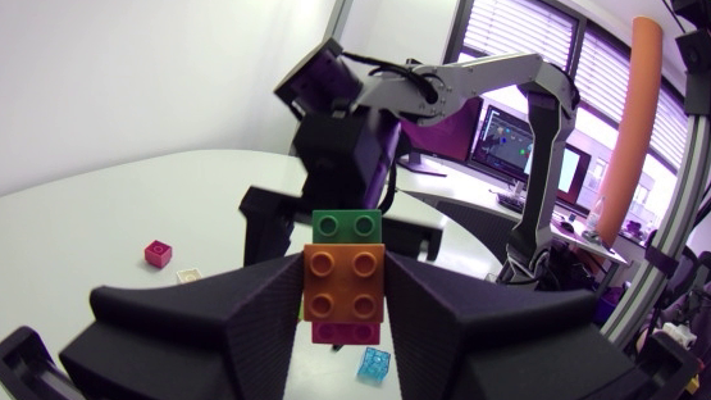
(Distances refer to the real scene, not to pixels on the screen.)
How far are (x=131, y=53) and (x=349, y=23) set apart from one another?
1.429 m

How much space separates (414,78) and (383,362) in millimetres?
301

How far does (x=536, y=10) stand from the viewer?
5.749 feet

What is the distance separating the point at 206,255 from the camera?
0.403 meters

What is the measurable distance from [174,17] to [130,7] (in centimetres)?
15.1

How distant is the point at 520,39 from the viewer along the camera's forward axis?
189.0 cm

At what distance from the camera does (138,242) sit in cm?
35.7

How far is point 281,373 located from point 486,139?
180.6 centimetres

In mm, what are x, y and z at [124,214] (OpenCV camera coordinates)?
(-405, 33, 396)

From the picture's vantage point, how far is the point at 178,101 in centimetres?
67.7

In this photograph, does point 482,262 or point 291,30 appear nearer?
point 482,262

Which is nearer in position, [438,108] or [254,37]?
[438,108]

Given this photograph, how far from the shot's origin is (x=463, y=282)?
0.066m

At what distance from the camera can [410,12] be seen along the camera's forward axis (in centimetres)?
184.8

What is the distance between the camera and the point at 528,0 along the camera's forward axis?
1.724m

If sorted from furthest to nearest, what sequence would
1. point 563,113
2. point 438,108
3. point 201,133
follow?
point 201,133, point 563,113, point 438,108

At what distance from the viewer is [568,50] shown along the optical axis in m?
1.781

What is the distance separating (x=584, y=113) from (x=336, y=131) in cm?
271.7

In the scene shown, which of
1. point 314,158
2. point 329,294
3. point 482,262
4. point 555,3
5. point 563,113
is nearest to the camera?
point 329,294

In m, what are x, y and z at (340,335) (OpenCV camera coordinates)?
(-0.006, 0.055, 0.109)

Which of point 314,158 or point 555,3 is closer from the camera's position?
point 314,158

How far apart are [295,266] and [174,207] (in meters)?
0.504

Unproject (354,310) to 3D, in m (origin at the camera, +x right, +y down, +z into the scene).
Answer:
(0.000, 0.042, 0.104)
